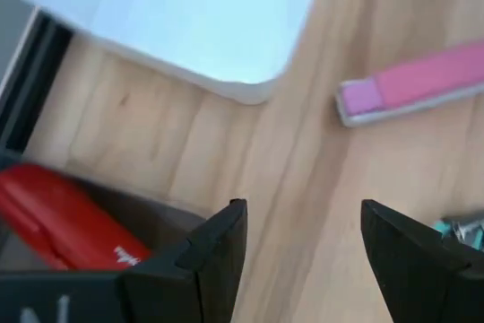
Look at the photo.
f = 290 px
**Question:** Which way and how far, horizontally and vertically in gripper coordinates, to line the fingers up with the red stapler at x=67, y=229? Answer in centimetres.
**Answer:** left by 15.2 cm, down by 5.1 cm

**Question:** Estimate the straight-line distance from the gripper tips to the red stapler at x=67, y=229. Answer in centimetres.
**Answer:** 17.5 cm

